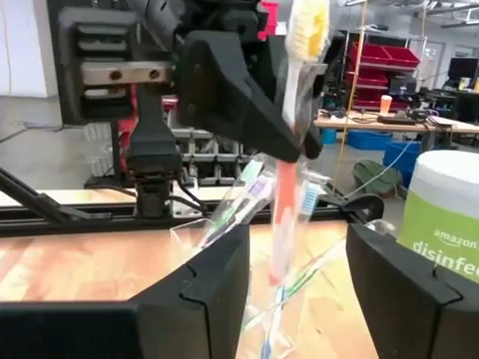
sideways alignment to the toothbrush at (306, 38):
Right: 0.6 centimetres.
the toothbrush at (306, 38) above/below tool axis (wrist cam):
Up: 6.4 centimetres.
the toothbrush at (306, 38) approach depth from the jaw tips:
5.0 centimetres.
